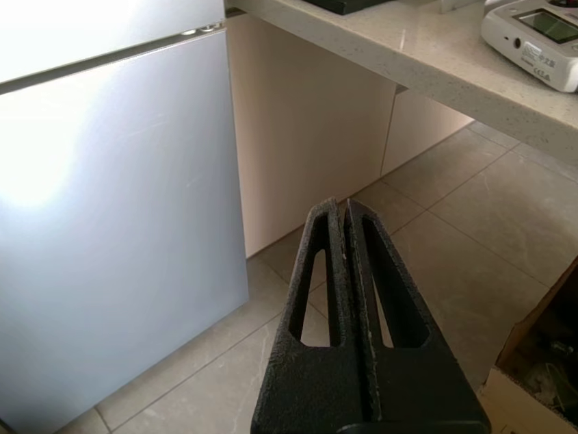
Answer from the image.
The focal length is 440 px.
camera proximity the grey tiled floor @ [446, 252] vs the point at [452, 95]: point at [452, 95]
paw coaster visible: no
